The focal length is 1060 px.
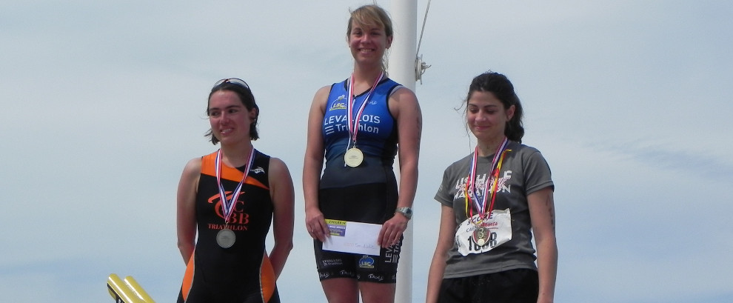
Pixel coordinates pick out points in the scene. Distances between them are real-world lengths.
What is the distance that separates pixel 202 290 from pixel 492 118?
1.67 metres

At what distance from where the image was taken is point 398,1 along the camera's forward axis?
28.8 ft

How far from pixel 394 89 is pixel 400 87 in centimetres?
4

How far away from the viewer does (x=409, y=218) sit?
523cm

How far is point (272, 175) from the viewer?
5441mm

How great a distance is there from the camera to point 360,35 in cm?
554

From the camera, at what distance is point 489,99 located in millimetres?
5066

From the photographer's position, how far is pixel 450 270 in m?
4.92

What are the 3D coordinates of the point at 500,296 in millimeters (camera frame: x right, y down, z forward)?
(593, 643, 4703)

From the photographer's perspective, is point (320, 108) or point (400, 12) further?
point (400, 12)

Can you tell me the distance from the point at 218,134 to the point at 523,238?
5.60 ft

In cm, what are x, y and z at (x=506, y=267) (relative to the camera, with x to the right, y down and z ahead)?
(63, 52, 473)

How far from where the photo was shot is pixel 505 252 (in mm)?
4773

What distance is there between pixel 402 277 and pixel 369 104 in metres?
3.37

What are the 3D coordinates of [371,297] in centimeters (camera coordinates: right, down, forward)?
(2, 72, 522)

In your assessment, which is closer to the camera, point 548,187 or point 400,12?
point 548,187

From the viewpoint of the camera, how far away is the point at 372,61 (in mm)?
5531

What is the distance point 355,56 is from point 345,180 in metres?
0.70

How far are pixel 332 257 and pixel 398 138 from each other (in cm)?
69

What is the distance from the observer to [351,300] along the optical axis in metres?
5.30
